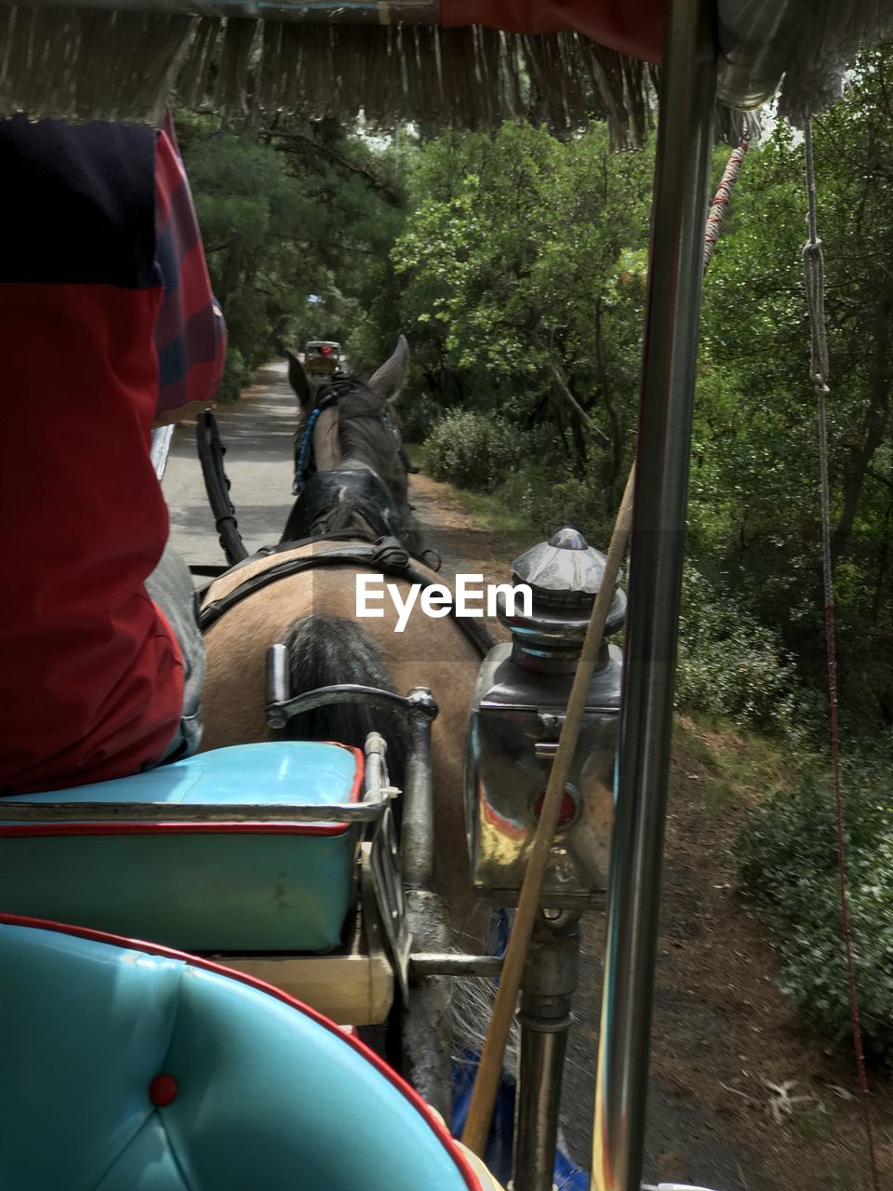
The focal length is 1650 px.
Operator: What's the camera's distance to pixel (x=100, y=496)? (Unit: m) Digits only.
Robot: 2.142
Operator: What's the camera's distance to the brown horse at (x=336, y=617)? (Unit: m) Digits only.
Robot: 3.123
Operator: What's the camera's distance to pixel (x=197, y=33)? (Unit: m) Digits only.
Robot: 1.849
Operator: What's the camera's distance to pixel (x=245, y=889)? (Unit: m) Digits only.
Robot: 2.048
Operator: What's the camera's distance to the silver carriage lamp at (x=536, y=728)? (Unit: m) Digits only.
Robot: 2.195
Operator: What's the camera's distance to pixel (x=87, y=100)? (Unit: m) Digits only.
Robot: 1.836
